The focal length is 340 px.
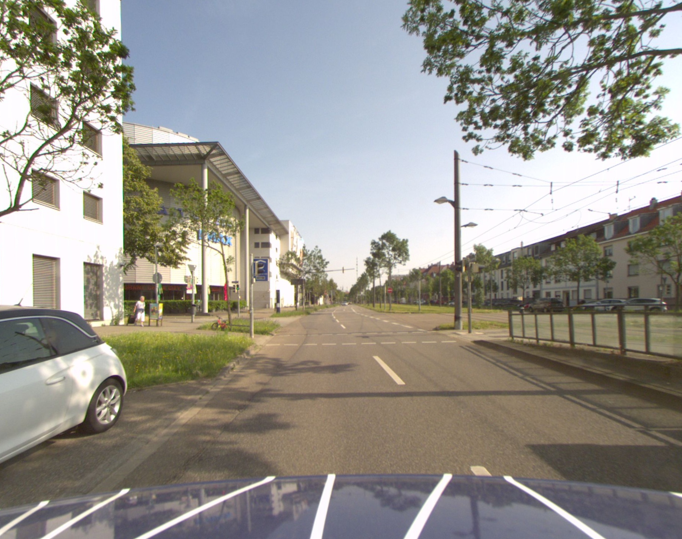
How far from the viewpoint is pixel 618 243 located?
4883 cm

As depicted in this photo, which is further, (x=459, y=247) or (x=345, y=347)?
(x=459, y=247)

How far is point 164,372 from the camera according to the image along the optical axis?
6840mm

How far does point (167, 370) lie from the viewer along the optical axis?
6959 mm

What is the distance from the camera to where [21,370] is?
2.92 m

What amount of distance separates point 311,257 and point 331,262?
192 inches

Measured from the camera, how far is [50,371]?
10.5ft

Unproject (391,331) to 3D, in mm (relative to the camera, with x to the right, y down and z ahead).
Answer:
(2604, 3261, 17750)

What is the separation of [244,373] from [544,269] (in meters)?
57.5

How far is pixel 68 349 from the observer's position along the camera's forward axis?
11.7ft

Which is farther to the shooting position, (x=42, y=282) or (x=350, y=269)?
(x=350, y=269)

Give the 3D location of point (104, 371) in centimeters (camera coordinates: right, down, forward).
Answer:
(-282, 121, 392)

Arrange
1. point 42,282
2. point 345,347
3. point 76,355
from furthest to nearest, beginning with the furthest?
point 42,282, point 345,347, point 76,355

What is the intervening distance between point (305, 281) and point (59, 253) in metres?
32.9

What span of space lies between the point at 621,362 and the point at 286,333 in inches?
581

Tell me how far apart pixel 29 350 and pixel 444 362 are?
321 inches

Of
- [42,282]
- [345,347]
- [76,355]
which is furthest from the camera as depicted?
[42,282]

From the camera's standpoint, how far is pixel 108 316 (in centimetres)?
1775

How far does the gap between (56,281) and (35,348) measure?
15065mm

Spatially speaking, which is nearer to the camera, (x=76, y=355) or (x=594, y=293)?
(x=76, y=355)

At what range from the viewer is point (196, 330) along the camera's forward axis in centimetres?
1678

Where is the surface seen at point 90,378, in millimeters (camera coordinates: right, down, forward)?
(-2785, 1210, 3635)

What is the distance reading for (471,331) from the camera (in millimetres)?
15948
